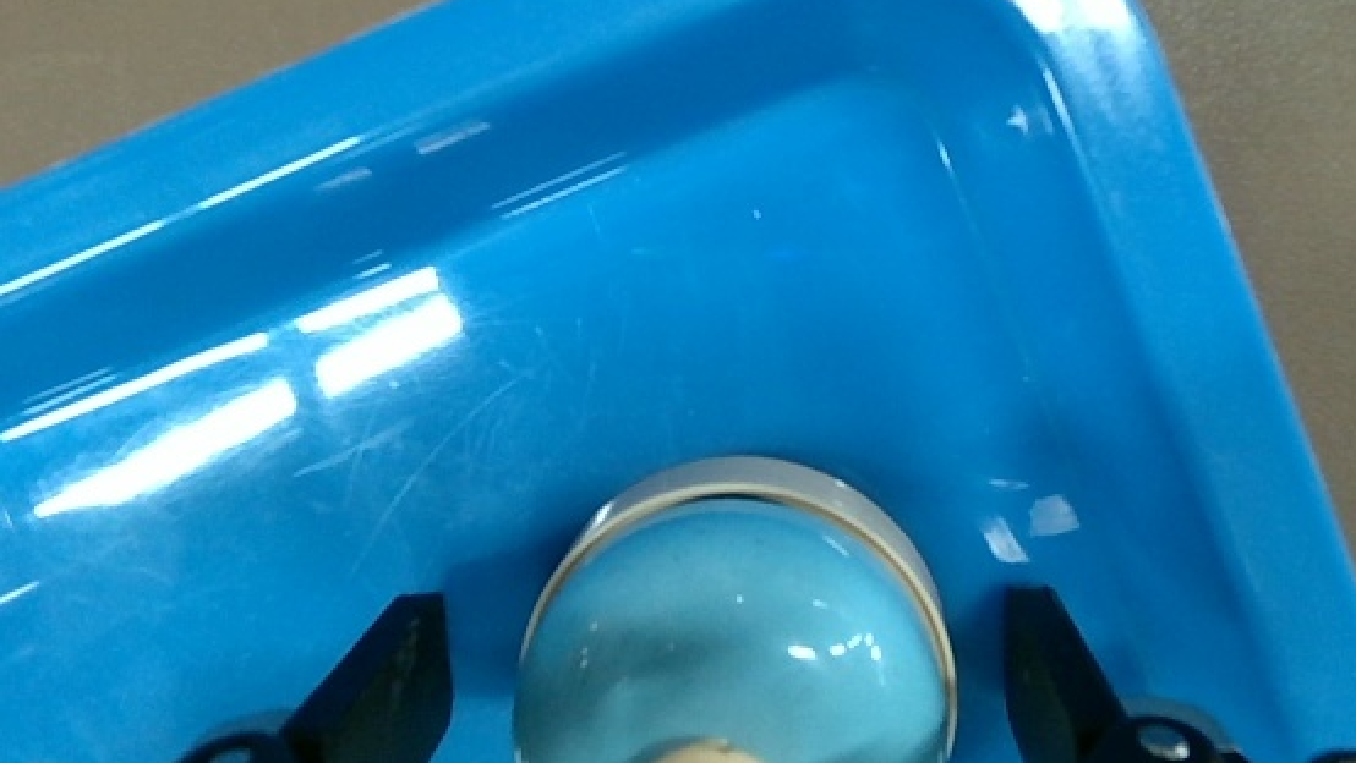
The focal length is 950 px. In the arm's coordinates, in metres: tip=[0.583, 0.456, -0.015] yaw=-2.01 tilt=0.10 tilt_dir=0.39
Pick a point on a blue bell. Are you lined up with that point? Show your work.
Blue bell: pixel (730, 661)
Where the gripper would land: (726, 607)
Gap right in the picture ~ 0.008 m
Gap up in the picture ~ 0.016 m (as if seen from straight overhead; perspective puts the point's pixel below the landing spot)
Picture right, in the arm's axes = (cos(yaw), sin(yaw)) = (cos(-2.01), sin(-2.01)) = (-0.425, -0.905)
Picture up, in the arm's axes = (-sin(yaw), cos(yaw)) = (0.905, -0.425)
Move = gap right * picture right + gap up * picture up = 0.008 * (-0.425, -0.905) + 0.016 * (0.905, -0.425) = (0.011, -0.014) m
Goal = tip + move = (0.583, 0.456) + (0.011, -0.014) = (0.594, 0.442) m
Length of the move = sqrt(0.011**2 + (-0.014)**2) = 0.018 m
Lined up (within 0.02 m)? 0.018 < 0.02, so yes
